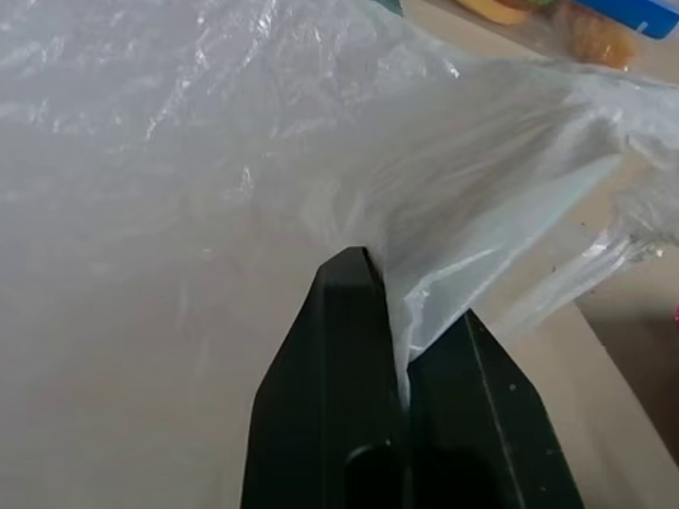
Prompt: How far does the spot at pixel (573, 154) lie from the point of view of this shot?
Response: About 8.2 cm.

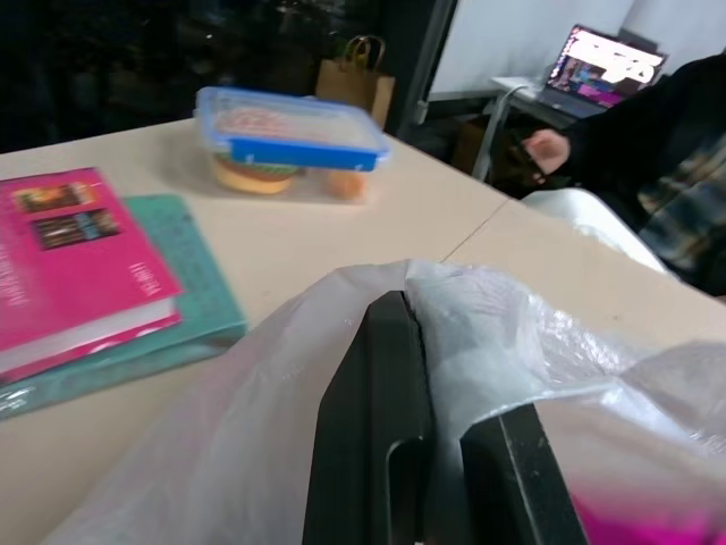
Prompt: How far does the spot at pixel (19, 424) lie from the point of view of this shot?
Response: About 24.0 cm.

